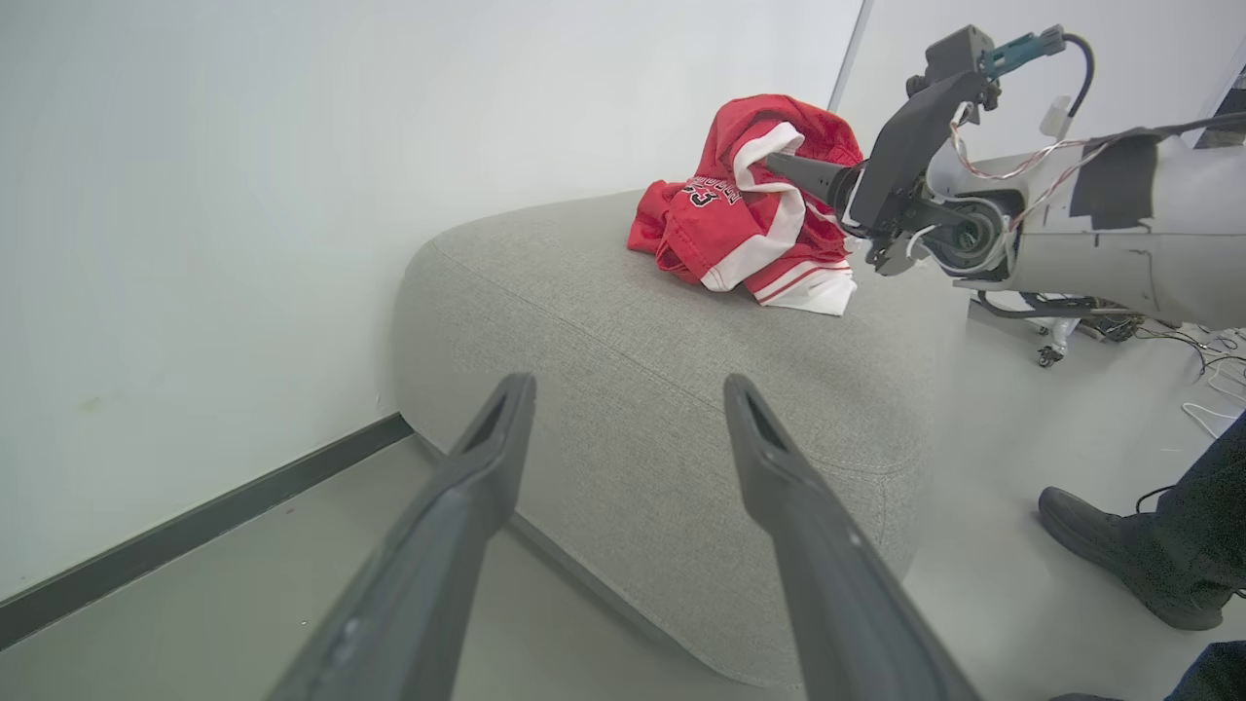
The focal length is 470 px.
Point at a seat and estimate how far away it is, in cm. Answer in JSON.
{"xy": [633, 320], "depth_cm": 40.9}
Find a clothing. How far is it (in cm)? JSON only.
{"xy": [749, 214], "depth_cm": 42.1}
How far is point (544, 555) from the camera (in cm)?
60.0
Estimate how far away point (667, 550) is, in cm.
39.3
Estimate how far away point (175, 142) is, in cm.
34.9
